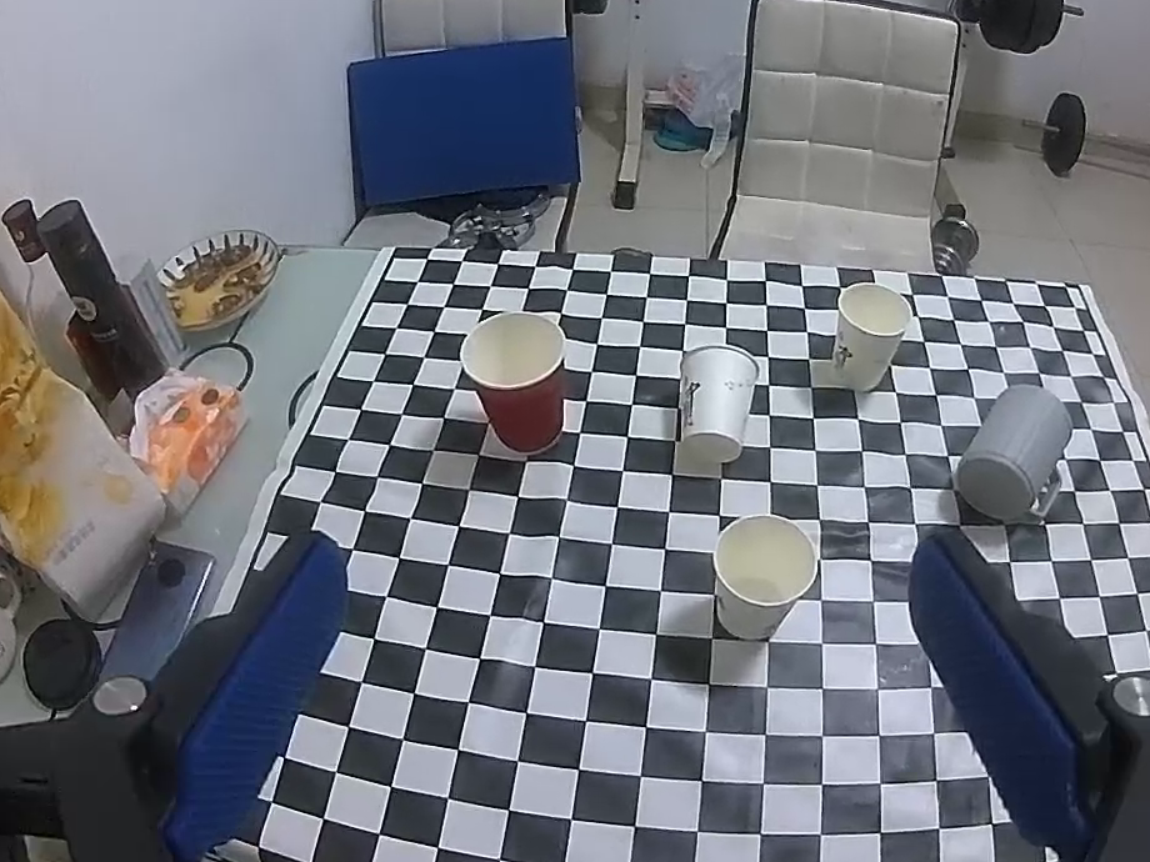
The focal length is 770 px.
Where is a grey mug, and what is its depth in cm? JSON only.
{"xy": [1014, 451], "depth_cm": 59.9}
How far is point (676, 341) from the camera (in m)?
0.812
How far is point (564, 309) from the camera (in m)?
0.850
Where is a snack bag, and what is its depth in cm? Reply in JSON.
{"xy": [18, 449], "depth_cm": 50.4}
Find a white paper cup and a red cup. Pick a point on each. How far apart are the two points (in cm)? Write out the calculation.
White paper cup: at (718, 405), depth ~ 67.4 cm
Red cup: at (515, 382), depth ~ 65.1 cm
Gap across the image ~ 17.7 cm
Depth gap = 67.4 - 65.1 = 2.3 cm
Straight-line distance = sqrt(gap across the image**2 + depth gap**2) = sqrt(17.7**2 + 2.3**2) = 17.8 cm
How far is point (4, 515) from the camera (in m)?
0.493
